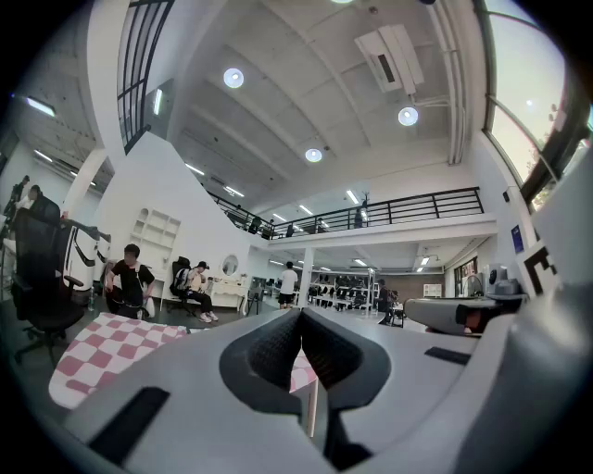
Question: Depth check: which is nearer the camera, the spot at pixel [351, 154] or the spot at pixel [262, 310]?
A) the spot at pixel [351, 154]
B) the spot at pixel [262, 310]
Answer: B

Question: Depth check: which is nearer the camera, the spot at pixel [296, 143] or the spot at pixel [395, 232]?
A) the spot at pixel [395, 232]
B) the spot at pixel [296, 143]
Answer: A

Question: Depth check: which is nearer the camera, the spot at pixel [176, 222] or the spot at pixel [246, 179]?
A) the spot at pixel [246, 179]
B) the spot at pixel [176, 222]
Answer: B

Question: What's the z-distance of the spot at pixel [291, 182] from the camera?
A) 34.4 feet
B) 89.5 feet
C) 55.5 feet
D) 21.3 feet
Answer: D

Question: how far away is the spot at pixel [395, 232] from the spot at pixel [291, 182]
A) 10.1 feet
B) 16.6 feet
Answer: B

